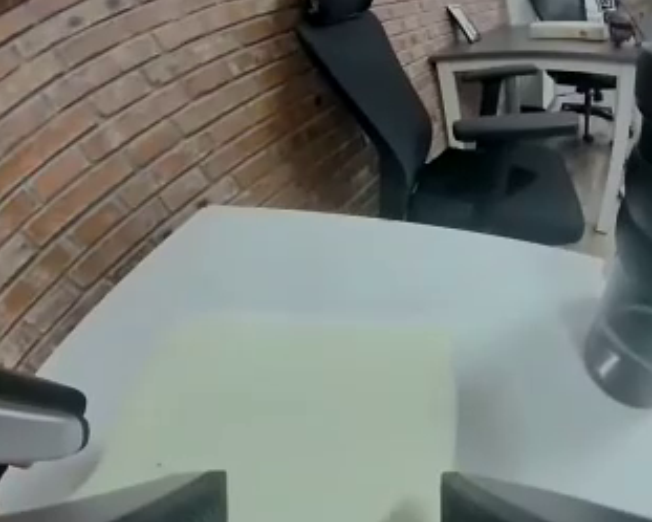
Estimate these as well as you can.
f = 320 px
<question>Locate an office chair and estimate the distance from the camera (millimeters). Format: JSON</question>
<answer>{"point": [388, 84], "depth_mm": 868}</answer>
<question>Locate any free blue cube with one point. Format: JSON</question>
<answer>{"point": null}</answer>
